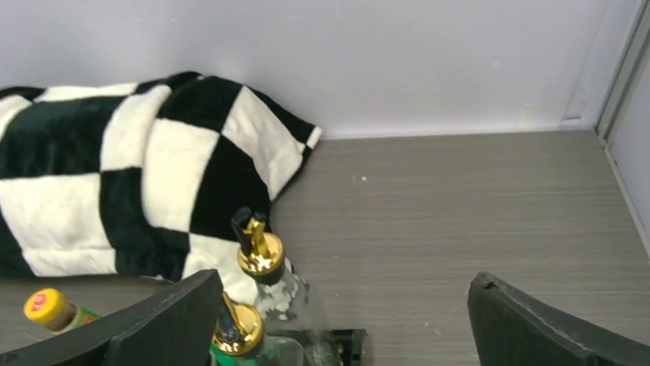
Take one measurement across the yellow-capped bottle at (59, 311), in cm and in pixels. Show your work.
Physical size ≈ 3.3 cm
Edges: (49, 330), (67, 300)
Size in pixels = √((67 - 49)² + (330 - 300)²) = 35 px
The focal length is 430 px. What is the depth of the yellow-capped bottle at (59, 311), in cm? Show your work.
Distance = focal length × physical size / size in pixels = 430 × 3.3 / 35 = 40.5 cm
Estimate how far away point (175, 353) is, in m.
0.113
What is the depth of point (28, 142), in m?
0.568
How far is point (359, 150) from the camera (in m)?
0.775
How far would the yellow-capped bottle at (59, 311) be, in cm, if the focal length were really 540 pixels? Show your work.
Distance = focal length × physical size / size in pixels = 540 × 3.3 / 35 = 50.9 cm
